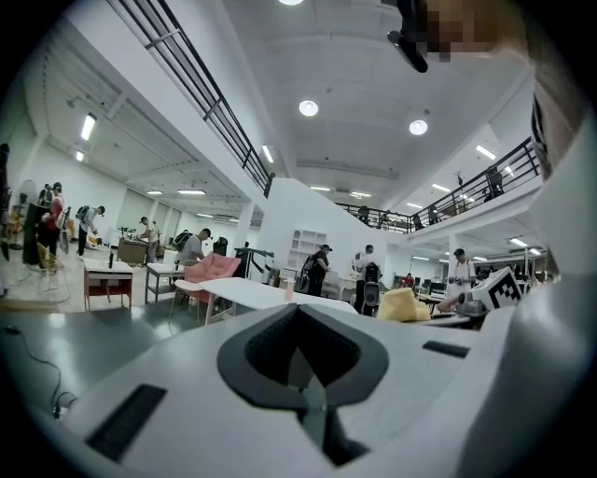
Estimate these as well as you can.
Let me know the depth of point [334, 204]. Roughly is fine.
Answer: 4.2 metres or so.
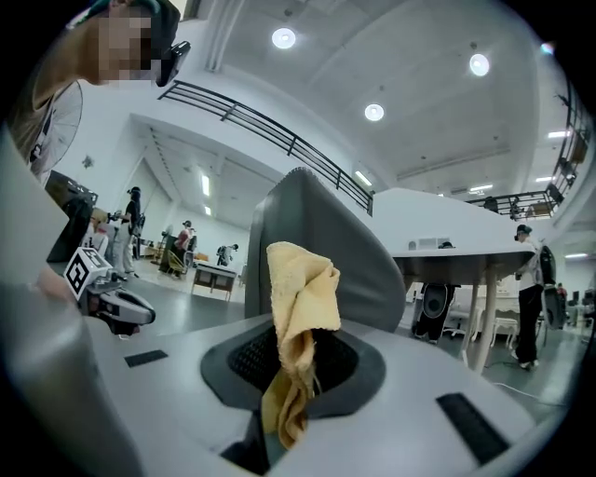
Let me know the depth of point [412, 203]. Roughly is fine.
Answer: 3.1 metres or so.
